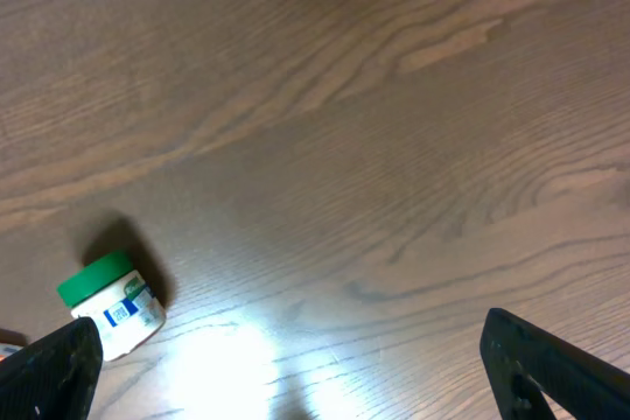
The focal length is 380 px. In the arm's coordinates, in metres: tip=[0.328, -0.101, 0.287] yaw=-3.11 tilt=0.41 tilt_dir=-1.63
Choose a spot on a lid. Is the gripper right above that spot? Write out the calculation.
Lid: pixel (109, 268)
Spot straight below the gripper: (274, 235)
Gap right in the picture ≈ -0.149 m
Gap up in the picture ≈ -0.025 m
Picture right, in the arm's axes = (cos(yaw), sin(yaw)) = (cos(-3.11), sin(-3.11)) = (-1.000, -0.032)
Picture up, in the arm's axes = (-sin(yaw), cos(yaw)) = (0.032, -1.000)
Move = gap right × picture right + gap up × picture up = -0.149 × (-1.000, -0.032) + (-0.025) × (0.032, -1.000) = (0.148, 0.030) m
Goal = tip + move = (0.328, -0.101) + (0.148, 0.030) = (0.476, -0.071) m
Length of the move = √(0.148² + 0.030²) = 0.151 m
Lined up (within 0.02 m)? 0.151 ≥ 0.02, so no
